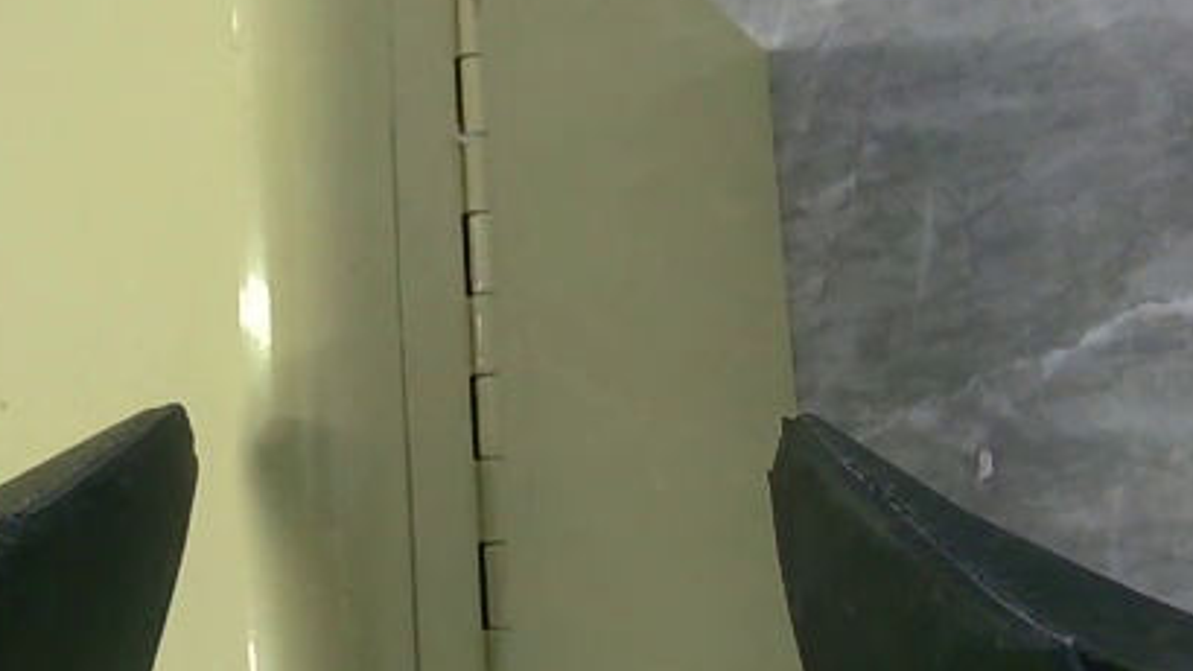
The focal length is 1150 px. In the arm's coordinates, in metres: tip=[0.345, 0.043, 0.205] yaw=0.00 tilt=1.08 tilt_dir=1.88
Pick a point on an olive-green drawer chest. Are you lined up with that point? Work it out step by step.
Olive-green drawer chest: at (377, 334)
Going straight down, the gripper lands at: (855, 441)
Error right in the picture ~ -0.017 m
Error up in the picture ~ 0.014 m
Picture right, in the arm's axes = (cos(yaw), sin(yaw)) = (cos(0.00), sin(0.00)) = (1.000, 0.000)
Picture up, in the arm's axes = (-sin(yaw), cos(yaw)) = (0.000, 1.000)
Move = error right * picture right + error up * picture up = -0.017 * (1.000, 0.000) + 0.014 * (0.000, 1.000) = (-0.017, 0.014) m
Goal = tip + move = (0.345, 0.043) + (-0.017, 0.014) = (0.328, 0.057) m
Length of the move = sqrt((-0.017)**2 + 0.014**2) = 0.022 m
Lined up (within 0.02 m)? 0.022 >= 0.02, so no
